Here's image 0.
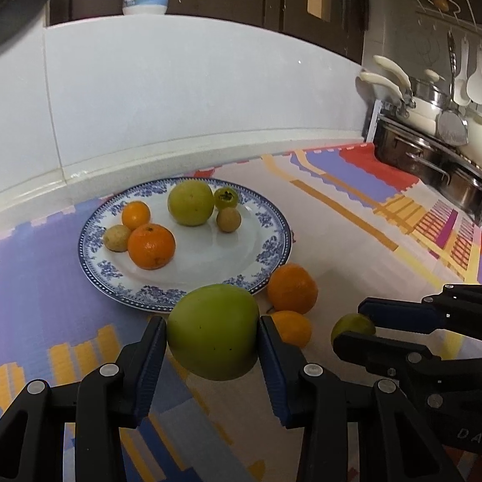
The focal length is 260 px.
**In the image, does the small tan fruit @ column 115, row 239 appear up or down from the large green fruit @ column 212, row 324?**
Up

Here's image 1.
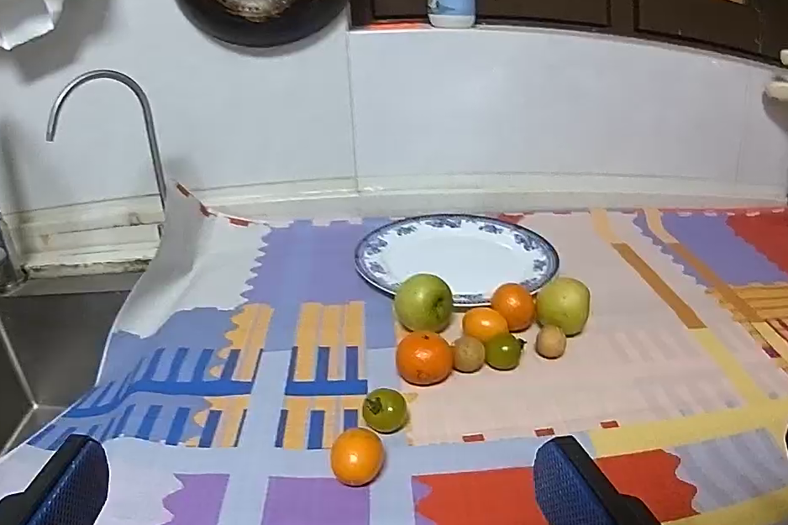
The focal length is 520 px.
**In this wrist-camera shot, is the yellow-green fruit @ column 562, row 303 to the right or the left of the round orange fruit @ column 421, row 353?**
Right

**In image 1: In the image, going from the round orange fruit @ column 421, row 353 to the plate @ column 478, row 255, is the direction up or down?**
Up

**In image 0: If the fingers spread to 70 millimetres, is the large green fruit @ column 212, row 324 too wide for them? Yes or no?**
No

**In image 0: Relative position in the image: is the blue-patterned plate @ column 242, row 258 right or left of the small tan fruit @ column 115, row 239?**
Right

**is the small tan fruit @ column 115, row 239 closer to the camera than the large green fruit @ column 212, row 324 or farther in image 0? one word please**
Farther

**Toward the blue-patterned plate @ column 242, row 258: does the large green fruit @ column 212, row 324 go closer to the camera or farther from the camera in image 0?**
Farther

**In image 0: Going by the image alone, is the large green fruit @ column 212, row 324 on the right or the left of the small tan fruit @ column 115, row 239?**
Right

